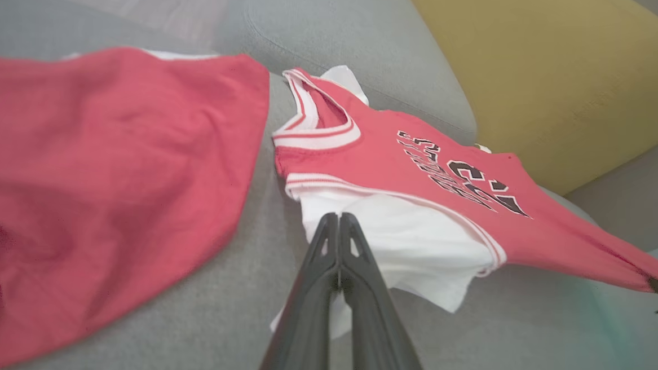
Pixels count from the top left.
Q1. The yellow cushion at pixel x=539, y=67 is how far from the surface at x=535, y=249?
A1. I'd say 54.6 cm.

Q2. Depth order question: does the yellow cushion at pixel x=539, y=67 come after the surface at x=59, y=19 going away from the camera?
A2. Yes

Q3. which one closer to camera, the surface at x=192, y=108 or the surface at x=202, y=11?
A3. The surface at x=192, y=108 is closer.

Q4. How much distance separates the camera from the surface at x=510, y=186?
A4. It's about 34.1 cm away.

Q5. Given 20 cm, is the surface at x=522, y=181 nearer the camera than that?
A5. No

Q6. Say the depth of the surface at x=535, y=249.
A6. It's 21.5 cm away.

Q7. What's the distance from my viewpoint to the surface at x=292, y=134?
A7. About 22.7 cm from the camera.

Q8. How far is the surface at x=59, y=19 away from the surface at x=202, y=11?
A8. Just about 89.1 cm.

